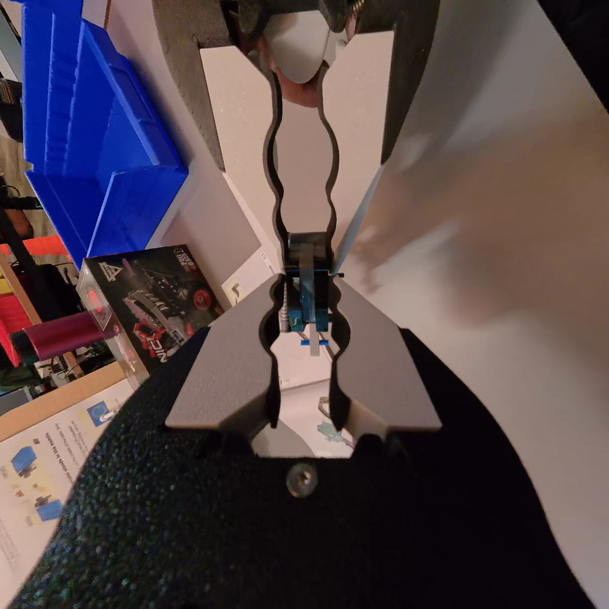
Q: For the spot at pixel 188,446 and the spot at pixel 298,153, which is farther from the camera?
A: spot at pixel 298,153
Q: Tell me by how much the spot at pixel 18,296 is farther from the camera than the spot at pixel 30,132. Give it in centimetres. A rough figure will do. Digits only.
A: 88
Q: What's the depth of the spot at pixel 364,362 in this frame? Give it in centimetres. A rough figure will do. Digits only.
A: 8
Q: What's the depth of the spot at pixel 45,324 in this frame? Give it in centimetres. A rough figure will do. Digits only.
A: 42
